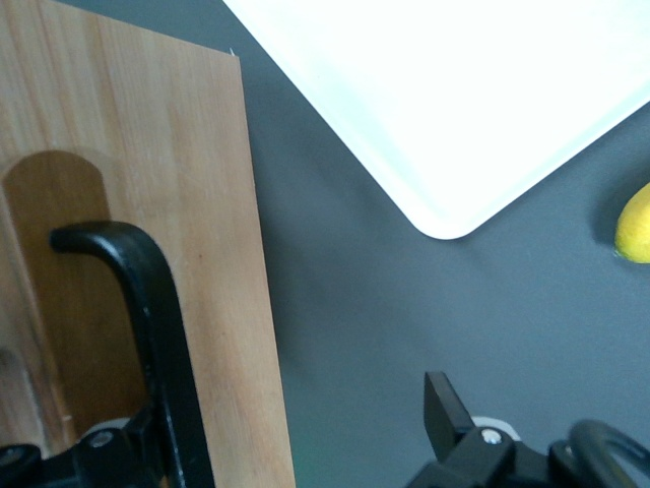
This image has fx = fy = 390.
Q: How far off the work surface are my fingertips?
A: Approximately 0.221 m
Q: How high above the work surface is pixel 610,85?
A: Approximately 0.000 m
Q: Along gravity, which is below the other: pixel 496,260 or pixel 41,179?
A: Pixel 496,260
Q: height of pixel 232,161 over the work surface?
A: Approximately 0.169 m
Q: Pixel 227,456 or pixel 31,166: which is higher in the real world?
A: Pixel 31,166
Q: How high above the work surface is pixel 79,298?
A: Approximately 0.266 m
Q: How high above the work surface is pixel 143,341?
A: Approximately 0.270 m
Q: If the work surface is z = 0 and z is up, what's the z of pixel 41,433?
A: Approximately 0.287 m
